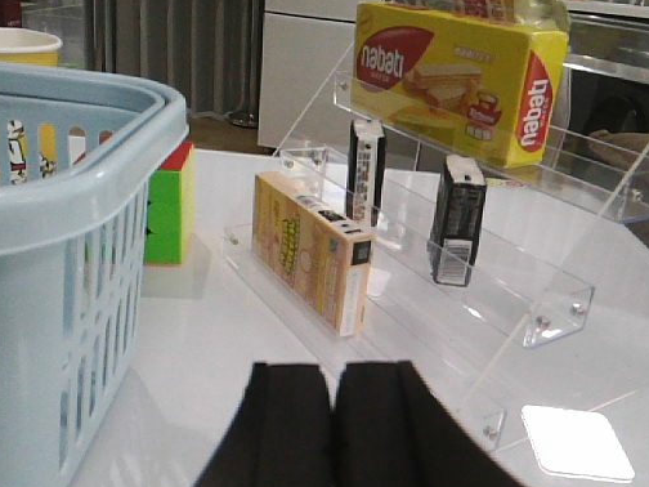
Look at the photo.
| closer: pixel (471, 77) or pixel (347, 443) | pixel (347, 443) |
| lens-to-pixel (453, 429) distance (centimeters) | 9 |
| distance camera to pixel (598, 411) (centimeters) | 44 |
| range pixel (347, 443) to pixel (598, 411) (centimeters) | 40 |
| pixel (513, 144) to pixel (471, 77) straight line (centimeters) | 6 |
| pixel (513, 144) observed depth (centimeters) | 43 |
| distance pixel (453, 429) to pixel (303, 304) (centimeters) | 43 |
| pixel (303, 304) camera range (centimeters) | 52 |
